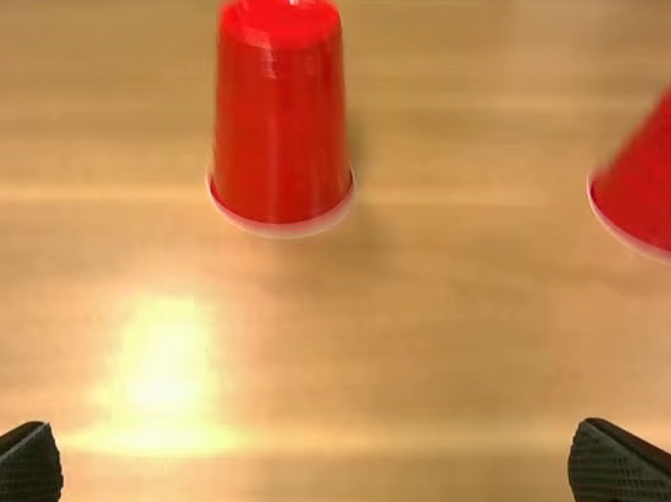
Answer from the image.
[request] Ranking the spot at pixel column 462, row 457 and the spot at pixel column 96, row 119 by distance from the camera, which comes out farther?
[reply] the spot at pixel column 96, row 119
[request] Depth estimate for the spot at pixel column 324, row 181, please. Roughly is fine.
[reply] 13 inches
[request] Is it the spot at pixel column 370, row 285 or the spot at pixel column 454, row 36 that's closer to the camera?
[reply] the spot at pixel column 370, row 285
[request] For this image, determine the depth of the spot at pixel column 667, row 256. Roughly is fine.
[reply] 13 inches
